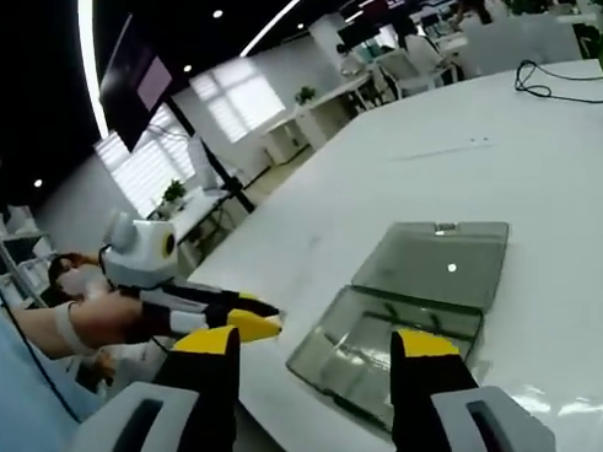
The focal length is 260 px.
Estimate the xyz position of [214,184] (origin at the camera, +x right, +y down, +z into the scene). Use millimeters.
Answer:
(-319, -147, 901)

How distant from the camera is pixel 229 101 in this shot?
15.255 feet

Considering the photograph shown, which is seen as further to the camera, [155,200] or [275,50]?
[275,50]

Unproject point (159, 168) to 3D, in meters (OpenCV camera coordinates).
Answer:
(-2.597, -1.004, 4.129)

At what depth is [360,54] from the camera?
3279 mm

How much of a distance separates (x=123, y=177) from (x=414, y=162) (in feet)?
15.823

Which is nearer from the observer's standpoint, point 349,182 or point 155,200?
point 349,182

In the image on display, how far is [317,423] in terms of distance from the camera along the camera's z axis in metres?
0.208

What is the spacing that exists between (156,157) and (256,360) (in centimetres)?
478.3

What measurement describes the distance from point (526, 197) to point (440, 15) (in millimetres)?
6026

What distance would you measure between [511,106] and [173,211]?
3.280m

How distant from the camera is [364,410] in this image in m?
0.163

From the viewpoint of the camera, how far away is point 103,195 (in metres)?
3.647

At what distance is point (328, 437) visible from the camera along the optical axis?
0.614 feet

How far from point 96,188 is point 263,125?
3.559m

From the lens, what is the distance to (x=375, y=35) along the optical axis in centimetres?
271.6

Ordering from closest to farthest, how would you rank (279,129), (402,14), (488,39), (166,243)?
(166,243)
(488,39)
(402,14)
(279,129)

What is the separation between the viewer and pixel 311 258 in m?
0.459

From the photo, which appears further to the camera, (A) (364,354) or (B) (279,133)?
(B) (279,133)

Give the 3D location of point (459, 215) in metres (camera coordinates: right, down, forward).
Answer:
(0.220, -0.013, 0.314)

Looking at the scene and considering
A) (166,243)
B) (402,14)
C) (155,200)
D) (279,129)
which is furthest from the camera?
(279,129)

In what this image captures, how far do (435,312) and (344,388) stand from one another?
120 millimetres

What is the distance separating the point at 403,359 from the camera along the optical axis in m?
0.080
